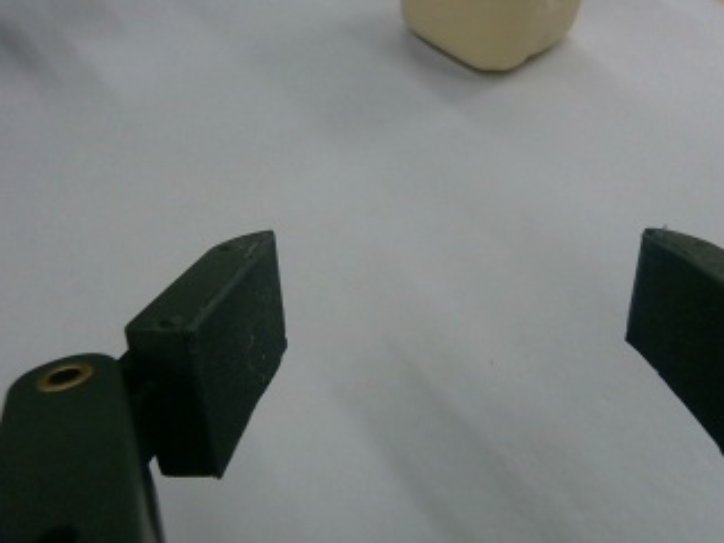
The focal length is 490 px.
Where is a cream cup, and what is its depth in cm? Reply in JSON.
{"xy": [492, 26], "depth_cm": 24.1}
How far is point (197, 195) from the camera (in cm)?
21.3
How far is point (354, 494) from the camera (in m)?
0.15
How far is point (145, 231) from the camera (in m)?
0.20
